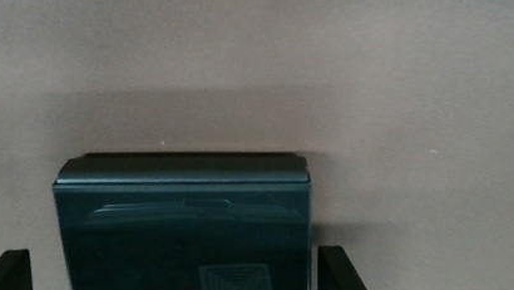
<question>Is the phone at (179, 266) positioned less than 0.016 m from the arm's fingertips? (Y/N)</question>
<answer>N</answer>
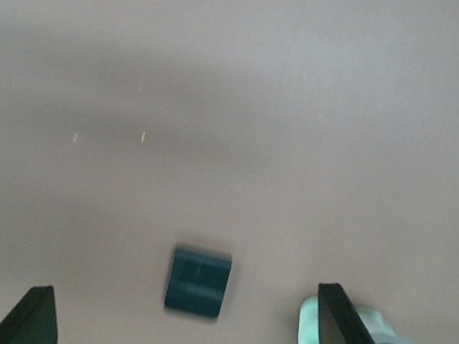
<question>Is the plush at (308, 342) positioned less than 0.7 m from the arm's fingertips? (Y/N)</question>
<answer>Y</answer>
